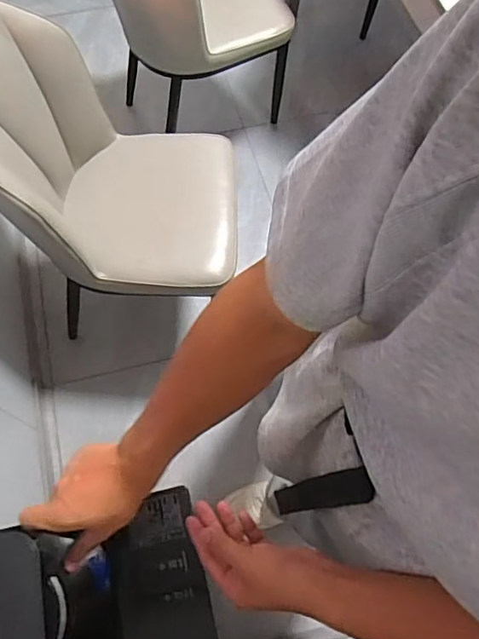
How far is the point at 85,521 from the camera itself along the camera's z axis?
523 millimetres

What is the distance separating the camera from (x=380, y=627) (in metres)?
0.474

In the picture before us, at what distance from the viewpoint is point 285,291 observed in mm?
363

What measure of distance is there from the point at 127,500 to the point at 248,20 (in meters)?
1.513

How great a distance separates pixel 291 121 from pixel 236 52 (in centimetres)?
52.7

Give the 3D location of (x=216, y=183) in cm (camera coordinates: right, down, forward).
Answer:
(-6.3, -34.8, 128.6)

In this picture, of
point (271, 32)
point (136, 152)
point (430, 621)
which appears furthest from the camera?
point (271, 32)

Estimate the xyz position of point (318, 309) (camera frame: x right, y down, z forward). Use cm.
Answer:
(5.2, -0.8, 35.6)

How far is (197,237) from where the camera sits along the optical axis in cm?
126.1

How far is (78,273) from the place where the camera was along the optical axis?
1154 mm

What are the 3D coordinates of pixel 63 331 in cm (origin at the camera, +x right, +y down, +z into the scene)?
(-53.6, 3.4, 154.0)

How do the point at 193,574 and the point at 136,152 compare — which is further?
the point at 136,152

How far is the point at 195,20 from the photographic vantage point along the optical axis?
1309mm

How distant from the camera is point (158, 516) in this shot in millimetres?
713

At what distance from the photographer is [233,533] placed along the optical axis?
597 millimetres

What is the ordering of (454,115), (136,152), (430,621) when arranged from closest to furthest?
(454,115)
(430,621)
(136,152)

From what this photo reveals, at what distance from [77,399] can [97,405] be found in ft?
0.205

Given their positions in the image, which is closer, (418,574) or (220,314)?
(220,314)

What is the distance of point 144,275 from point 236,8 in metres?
0.951

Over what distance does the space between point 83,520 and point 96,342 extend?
43.97 inches

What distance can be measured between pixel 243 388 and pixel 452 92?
290 mm

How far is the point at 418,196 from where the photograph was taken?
249 millimetres
